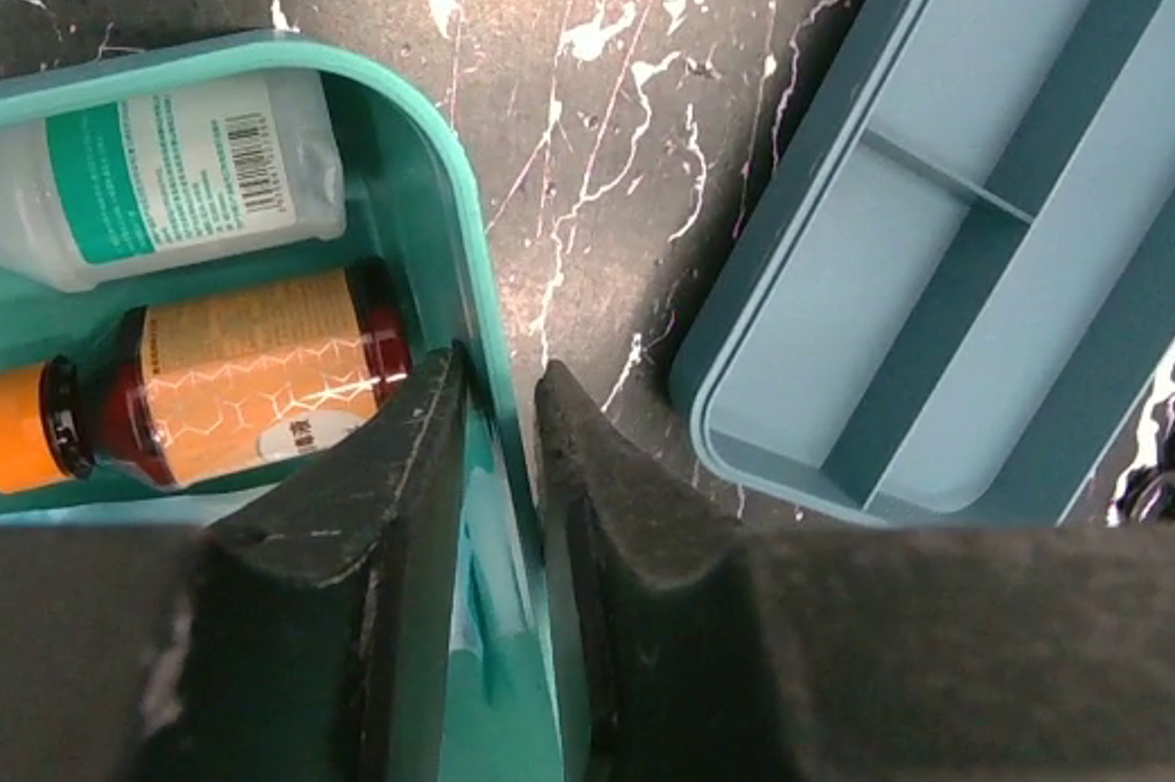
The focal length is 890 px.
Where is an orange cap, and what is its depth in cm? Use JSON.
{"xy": [12, 454], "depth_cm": 19.6}
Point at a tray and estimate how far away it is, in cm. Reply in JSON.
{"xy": [1004, 201], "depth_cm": 26.0}
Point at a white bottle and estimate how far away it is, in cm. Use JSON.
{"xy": [217, 167], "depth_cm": 18.0}
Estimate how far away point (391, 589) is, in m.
0.062
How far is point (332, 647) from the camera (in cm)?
4.9
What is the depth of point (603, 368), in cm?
27.1
